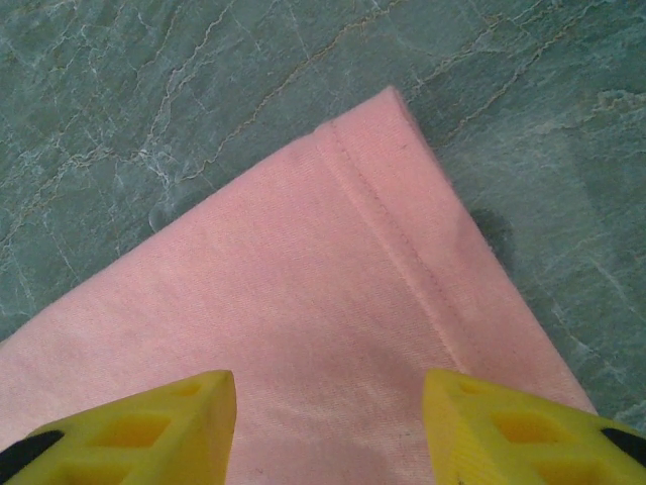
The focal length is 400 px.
Where does the pink cloth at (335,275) sit laterally compared with the fingertips, in centimetres? Format: JSON Use signs: + is right. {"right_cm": 0.2}
Going 1 centimetre along the direction the fingers point: short of the pink cloth still? Format: JSON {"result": true}
